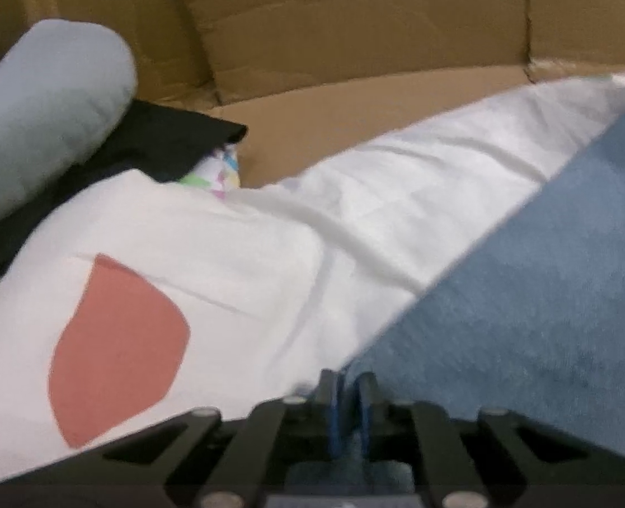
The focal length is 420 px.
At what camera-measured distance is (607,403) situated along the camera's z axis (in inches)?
4.55

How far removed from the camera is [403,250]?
17.8 cm

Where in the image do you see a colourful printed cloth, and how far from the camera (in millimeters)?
(221, 172), 244 millimeters

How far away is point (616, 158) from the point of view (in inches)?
7.47

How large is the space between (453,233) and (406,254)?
2.5 cm

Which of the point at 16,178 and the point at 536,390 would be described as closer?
the point at 536,390

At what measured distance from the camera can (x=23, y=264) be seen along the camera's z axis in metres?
0.150

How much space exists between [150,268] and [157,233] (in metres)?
0.019

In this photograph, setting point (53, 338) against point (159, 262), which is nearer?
point (53, 338)

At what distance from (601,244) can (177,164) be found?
0.750ft

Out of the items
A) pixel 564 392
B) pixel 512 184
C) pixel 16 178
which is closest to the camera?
pixel 564 392

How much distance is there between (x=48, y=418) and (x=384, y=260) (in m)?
0.150

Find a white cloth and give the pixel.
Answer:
[213,248]

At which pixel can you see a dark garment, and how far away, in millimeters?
[151, 140], 235 millimeters

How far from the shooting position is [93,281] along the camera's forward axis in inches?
5.87

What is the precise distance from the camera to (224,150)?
261 millimetres

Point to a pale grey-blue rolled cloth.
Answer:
(0, 136)

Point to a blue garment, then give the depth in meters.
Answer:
[599, 291], 0.144 meters

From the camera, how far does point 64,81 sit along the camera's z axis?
0.569 feet

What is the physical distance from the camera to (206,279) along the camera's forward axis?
0.165 metres

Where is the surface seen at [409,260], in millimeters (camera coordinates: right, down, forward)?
(41, 3, 173)

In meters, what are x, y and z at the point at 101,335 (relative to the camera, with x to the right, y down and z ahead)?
(-0.080, 0.029, 0.139)
